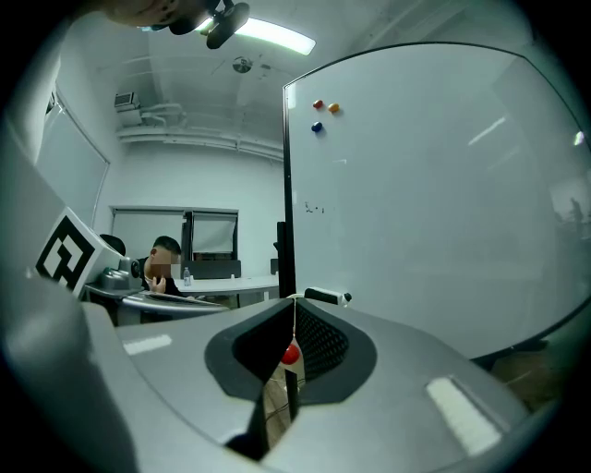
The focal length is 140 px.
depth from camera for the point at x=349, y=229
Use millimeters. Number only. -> 247
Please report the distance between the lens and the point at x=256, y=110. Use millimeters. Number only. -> 1881
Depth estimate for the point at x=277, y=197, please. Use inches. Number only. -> 92.9
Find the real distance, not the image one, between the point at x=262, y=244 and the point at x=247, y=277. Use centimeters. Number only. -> 56.4
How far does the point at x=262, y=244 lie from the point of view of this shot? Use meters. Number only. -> 2.171
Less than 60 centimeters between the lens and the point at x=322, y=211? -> yes
